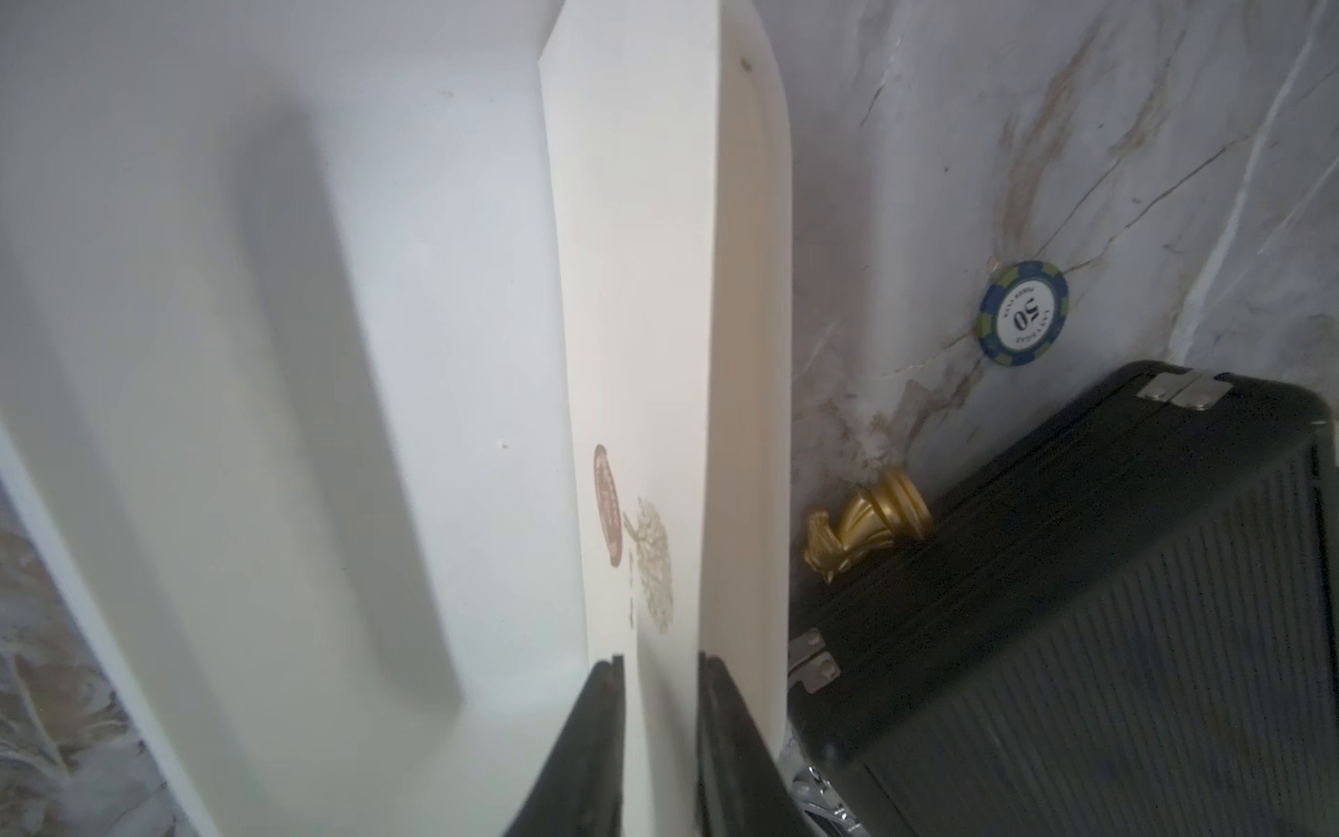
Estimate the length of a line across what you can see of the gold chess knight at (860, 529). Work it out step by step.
Physical size: about 5.2 cm
Endpoints: (806, 562), (919, 494)
Apparent size = sqrt((919 - 806)^2 + (562 - 494)^2) = 132 px
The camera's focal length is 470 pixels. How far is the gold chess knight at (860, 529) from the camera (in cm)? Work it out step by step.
Depth = focal length * physical size / apparent size = 470 * 5.2 / 132 = 18.5 cm
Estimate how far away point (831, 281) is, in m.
0.18
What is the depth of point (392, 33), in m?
0.13
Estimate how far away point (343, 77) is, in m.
0.13
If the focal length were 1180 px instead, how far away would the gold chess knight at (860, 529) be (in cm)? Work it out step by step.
Depth = focal length * physical size / apparent size = 1180 * 5.2 / 132 = 46.5 cm
